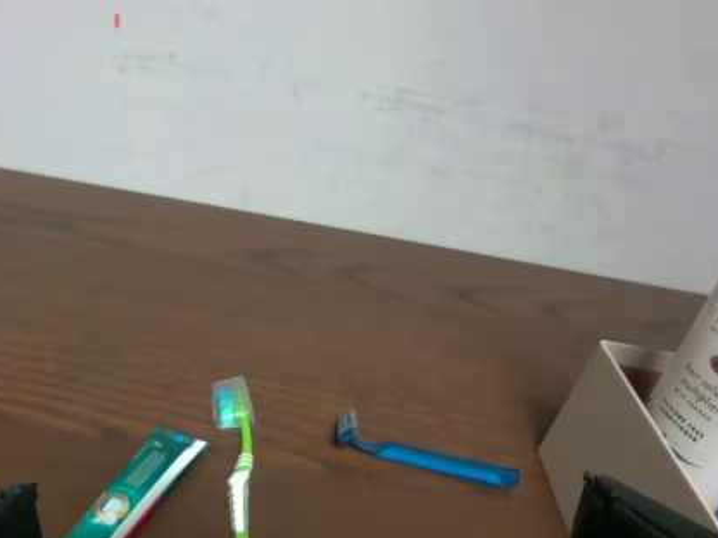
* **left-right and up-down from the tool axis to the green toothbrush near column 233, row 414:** 1.5 in to the left / 5.1 in down
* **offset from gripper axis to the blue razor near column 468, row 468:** 4.0 in to the right / 6.2 in down
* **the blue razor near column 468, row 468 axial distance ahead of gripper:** 7.3 in
